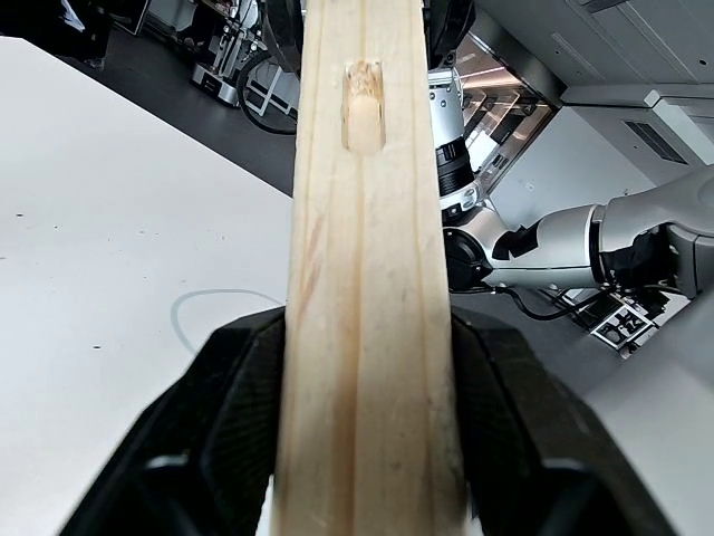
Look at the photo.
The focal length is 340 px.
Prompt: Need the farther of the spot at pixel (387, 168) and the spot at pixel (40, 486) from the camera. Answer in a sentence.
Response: The spot at pixel (40, 486) is deeper.

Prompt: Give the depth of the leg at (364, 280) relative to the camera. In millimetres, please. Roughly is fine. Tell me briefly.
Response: Close to 82 millimetres.

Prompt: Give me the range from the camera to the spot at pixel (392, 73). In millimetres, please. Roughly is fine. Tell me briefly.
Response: 104 millimetres.

